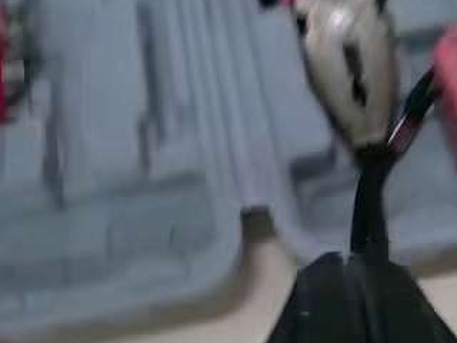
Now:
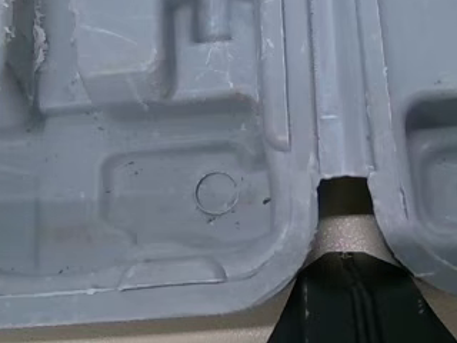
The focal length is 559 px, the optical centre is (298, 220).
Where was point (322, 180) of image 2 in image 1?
[242, 215]
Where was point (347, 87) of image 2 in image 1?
[252, 157]
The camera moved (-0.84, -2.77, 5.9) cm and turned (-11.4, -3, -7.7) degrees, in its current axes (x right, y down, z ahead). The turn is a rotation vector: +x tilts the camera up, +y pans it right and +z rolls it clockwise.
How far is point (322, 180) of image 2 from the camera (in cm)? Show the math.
In image 1: (242, 215)
Lens distortion: small
Without the rotation = (242, 215) rotated by (11.4, 3, 7.7) degrees = (279, 97)
Parallax in y = 97 - 180 = -83 px
Pixels from centre = 97 - 220 = -123 px
Depth = (focal length * move down - pixels from centre * move ahead) / parallax = (559 * (-2.77) - (-123) * 5.9) / (-83) = (-1548.43 - (-725.7)) / (-83) = -822.73 / (-83) = 9.9 cm
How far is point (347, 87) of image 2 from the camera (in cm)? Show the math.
In image 1: (252, 157)
Lens distortion: small
Without the rotation = (252, 157) rotated by (11.4, 3, 7.7) degrees = (297, 37)
Parallax in x = 297 - 347 = -50 px
Pixels from centre = 297 - 298 = -1 px
Depth = (focal length * move right - pixels from centre * move ahead) / parallax = (559 * (-0.84) - (-1) * 5.9) / (-50) = (-469.56 - (-5.9)) / (-50) = -463.66 / (-50) = 9.3 cm
